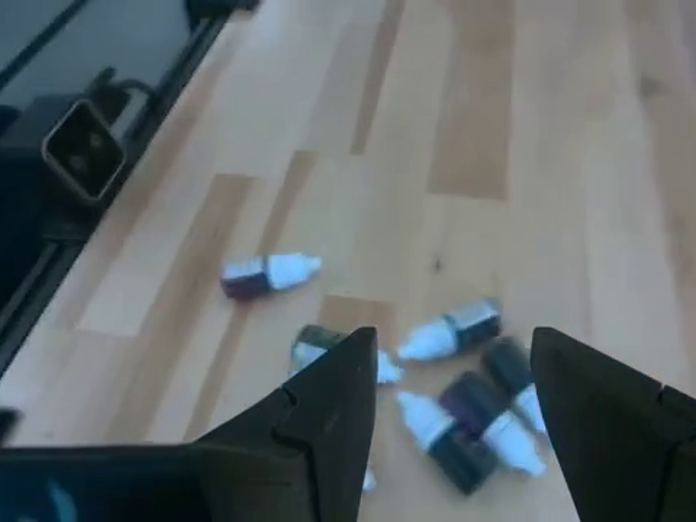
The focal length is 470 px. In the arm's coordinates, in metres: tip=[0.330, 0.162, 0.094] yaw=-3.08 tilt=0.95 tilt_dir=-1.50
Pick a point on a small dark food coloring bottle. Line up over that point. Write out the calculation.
Small dark food coloring bottle: pixel (464, 458)
Where the gripper would land: (439, 442)
Gap right in the picture: about 0.009 m
Gap up in the picture: about -0.006 m
Picture right, in the arm's axes = (cos(yaw), sin(yaw)) = (cos(-3.08), sin(-3.08)) = (-0.998, -0.062)
Picture up, in the arm's axes = (-sin(yaw), cos(yaw)) = (0.062, -0.998)
Move = gap right * picture right + gap up * picture up = 0.009 * (-0.998, -0.062) + (-0.006) * (0.062, -0.998) = (-0.009, 0.005) m
New position = tip + move = (0.330, 0.162) + (-0.009, 0.005) = (0.321, 0.167) m
Distance to move = sqrt((-0.009)^2 + 0.005^2) = 0.010 m
Already lined up (within 0.02 m)? 0.010 < 0.02, so yes
